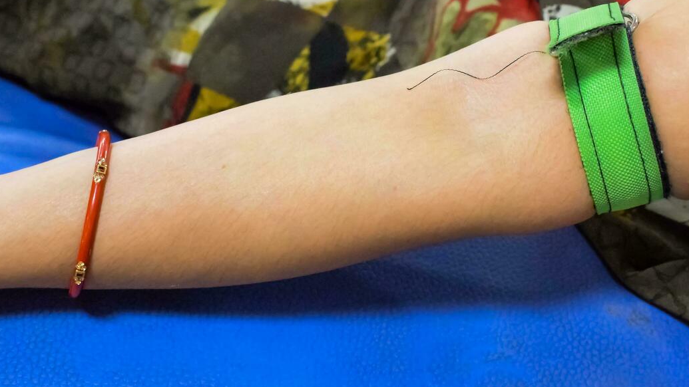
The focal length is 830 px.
Query: What distance is there between the red bangle at (x=92, y=214) and pixel (x=457, y=286)? Answer in cm.
Result: Around 16.3 cm
Query: please estimate depth for the red bangle
Answer in cm.
Result: Around 32.4 cm
Query: Does pixel (x=615, y=159) fall at a range of less than 71 cm from the camera?
Result: Yes
